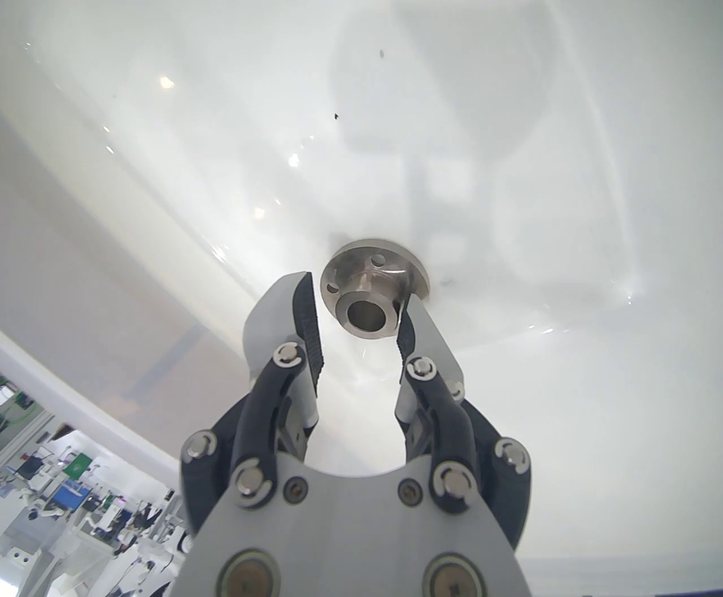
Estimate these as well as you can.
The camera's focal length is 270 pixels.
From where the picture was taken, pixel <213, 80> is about 0.103m away.
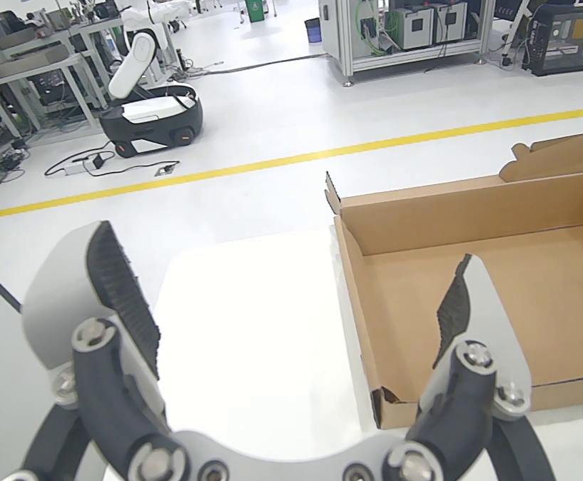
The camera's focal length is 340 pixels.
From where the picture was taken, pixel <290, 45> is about 4.191m away.
